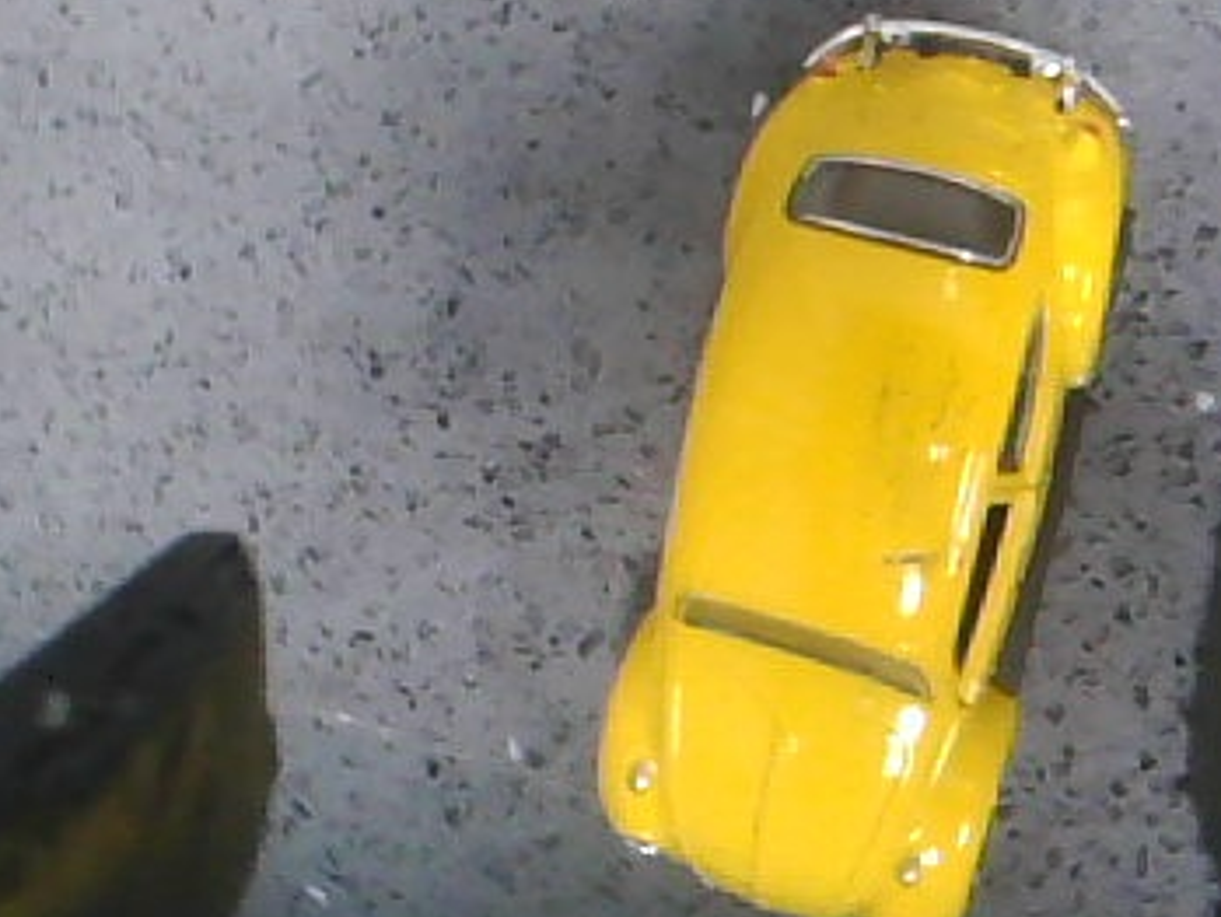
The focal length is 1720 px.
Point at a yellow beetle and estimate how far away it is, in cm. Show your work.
Location: (809, 715)
Endpoints: (768, 903), (982, 33)
Size in pixels = sqrt((982 - 768)^2 + (903 - 33)^2) = 896 px
Actual size: about 10.5 cm
Distance from the camera = focal length * actual size / size in pixels = 1720 * 10.5 / 896 = 20.2 cm
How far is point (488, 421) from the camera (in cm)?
22.9
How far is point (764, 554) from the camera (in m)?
0.188
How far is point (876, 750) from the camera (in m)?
0.189
